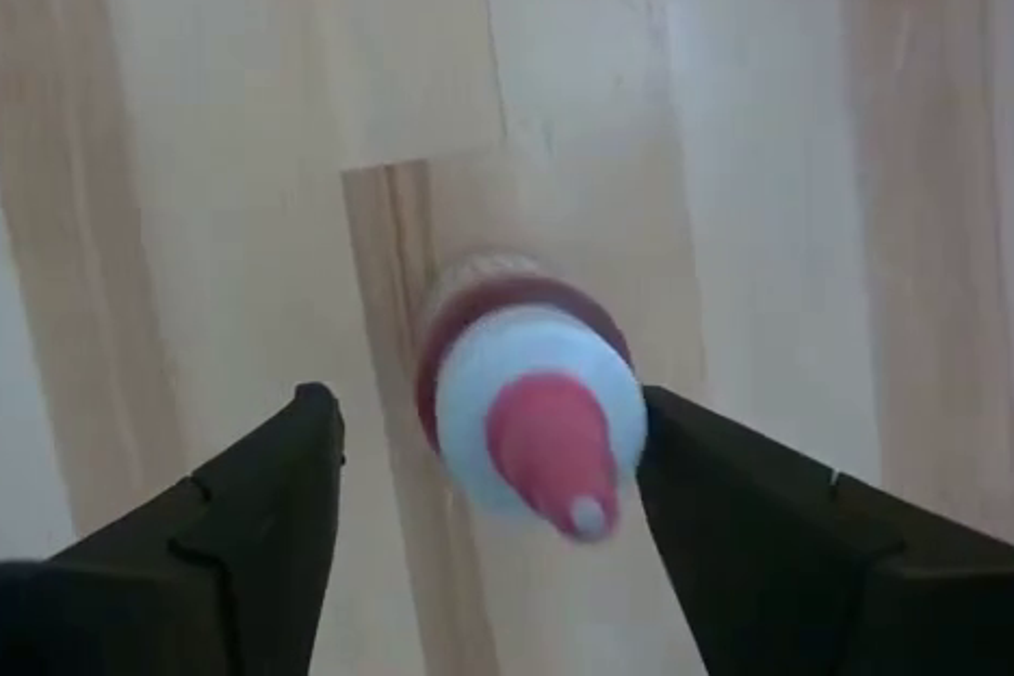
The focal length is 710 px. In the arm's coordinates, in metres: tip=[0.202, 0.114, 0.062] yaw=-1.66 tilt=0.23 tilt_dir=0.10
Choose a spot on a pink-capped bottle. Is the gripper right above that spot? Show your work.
Pink-capped bottle: at (525, 406)
Spot straight below the gripper: (490, 413)
Gap right in the picture ≈ 0.003 m
Gap up in the picture ≈ 0.008 m
Picture right, in the arm's axes = (cos(yaw), sin(yaw)) = (cos(-1.66), sin(-1.66)) = (-0.089, -0.996)
Picture up, in the arm's axes = (-sin(yaw), cos(yaw)) = (0.996, -0.089)
Move = gap right × picture right + gap up × picture up = 0.003 × (-0.089, -0.996) + 0.008 × (0.996, -0.089) = (0.008, -0.004) m
Goal = tip + move = (0.202, 0.114) + (0.008, -0.004) = (0.210, 0.110) m
Length of the move = √(0.008² + (-0.004)²) = 0.009 m
Lined up (within 0.02 m)? 0.009 < 0.02, so yes
